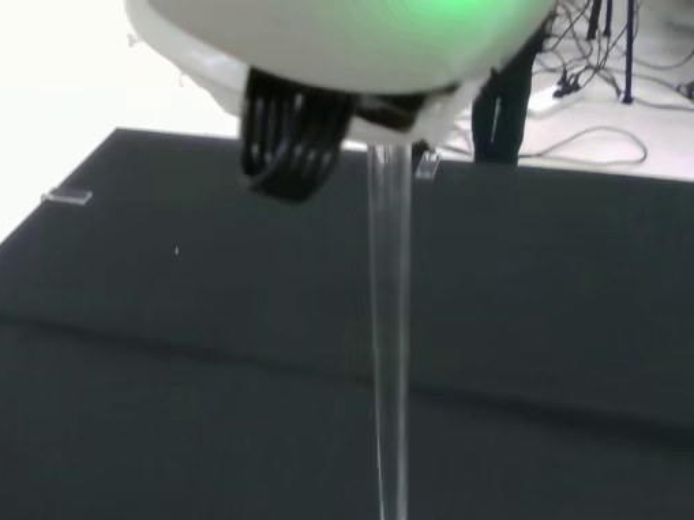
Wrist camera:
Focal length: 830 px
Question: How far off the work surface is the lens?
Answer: 40.3cm

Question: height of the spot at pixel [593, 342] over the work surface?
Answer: 0.0cm

